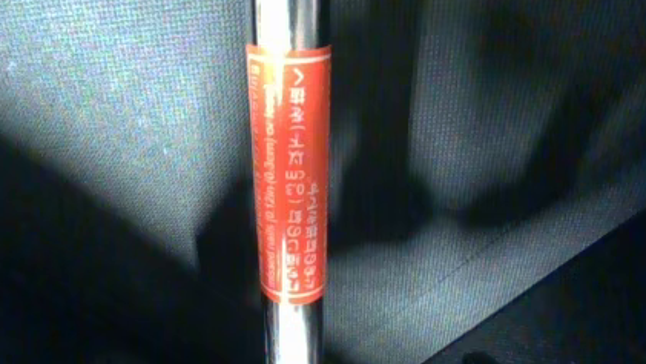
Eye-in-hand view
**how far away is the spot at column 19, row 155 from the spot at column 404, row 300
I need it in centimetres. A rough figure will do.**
The distance is about 10cm.

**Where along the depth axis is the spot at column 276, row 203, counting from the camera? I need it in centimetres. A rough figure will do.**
The depth is 7cm.

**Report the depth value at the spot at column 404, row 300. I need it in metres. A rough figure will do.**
0.13m, roughly.

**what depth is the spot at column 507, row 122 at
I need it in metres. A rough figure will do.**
The depth is 0.11m.

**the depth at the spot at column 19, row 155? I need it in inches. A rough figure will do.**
Maybe 4in.

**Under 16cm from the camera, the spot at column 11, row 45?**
yep

